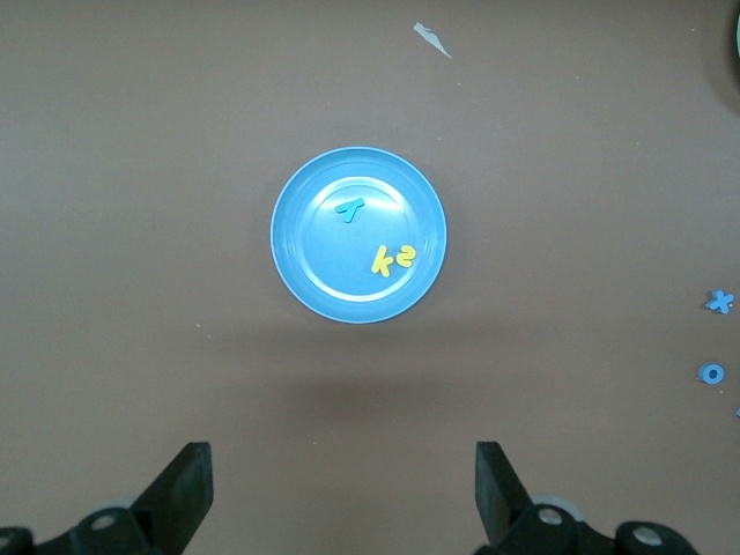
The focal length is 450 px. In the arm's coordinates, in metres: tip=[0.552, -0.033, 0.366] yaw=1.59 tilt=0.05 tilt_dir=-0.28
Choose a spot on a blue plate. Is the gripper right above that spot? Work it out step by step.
Blue plate: at (359, 236)
Going straight down, the gripper lands at: (369, 293)
Offset right in the picture ≈ -0.010 m
Offset up in the picture ≈ 0.067 m
Picture right, in the arm's axes = (cos(yaw), sin(yaw)) = (cos(1.59), sin(1.59)) = (-0.019, 1.000)
Picture up, in the arm's axes = (-sin(yaw), cos(yaw)) = (-1.000, -0.019)
Move = offset right × picture right + offset up × picture up = -0.010 × (-0.019, 1.000) + 0.067 × (-1.000, -0.019) = (-0.067, -0.011) m
Goal = tip + move = (0.552, -0.033) + (-0.067, -0.011) = (0.485, -0.044) m
Length of the move = √((-0.067)² + (-0.011)²) = 0.068 m
Lined up (within 0.02 m)? 0.068 ≥ 0.02, so no
